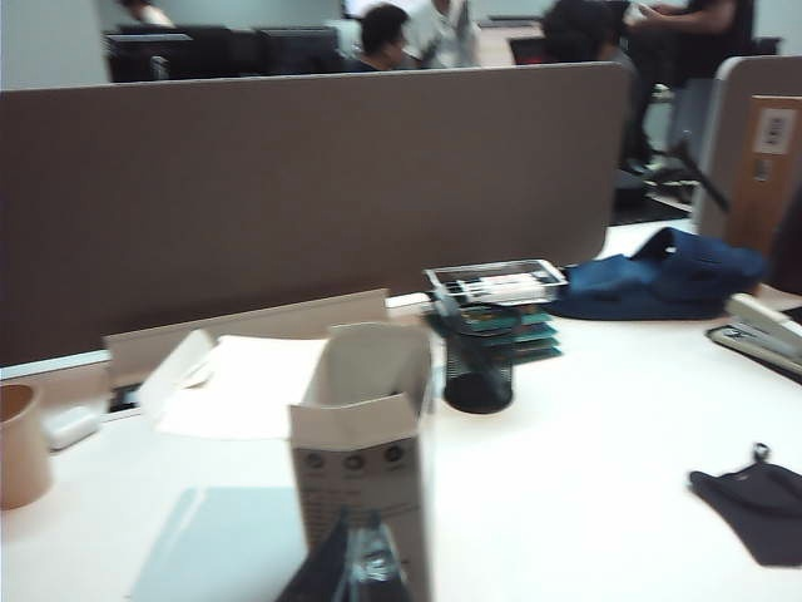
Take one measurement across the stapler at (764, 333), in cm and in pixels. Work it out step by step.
Real size ≈ 6.2 cm
Endpoints: (754, 357), (775, 311)
Apparent size = sqrt((775 - 754)^2 + (357 - 311)^2) = 51 px
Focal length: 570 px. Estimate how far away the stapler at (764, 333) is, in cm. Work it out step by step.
Depth = focal length * real size / apparent size = 570 * 6.2 / 51 = 69.3 cm
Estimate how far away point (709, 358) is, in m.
0.724
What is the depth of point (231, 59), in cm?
254.8
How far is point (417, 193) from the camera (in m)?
0.823
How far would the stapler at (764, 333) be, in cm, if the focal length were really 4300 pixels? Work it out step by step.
Depth = focal length * real size / apparent size = 4300 * 6.2 / 51 = 522.7 cm
